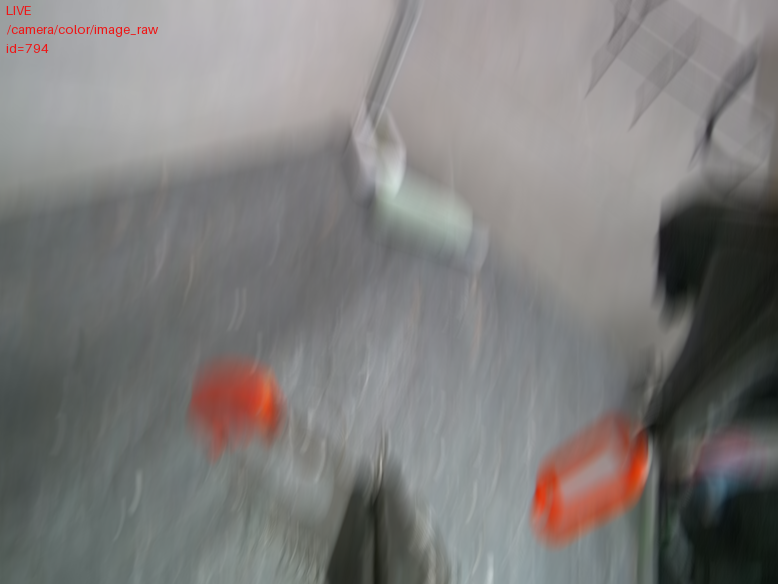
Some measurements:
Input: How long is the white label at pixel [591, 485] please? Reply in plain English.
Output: Estimated 2.5 centimetres.
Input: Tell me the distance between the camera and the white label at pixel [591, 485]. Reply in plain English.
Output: About 11.7 centimetres.
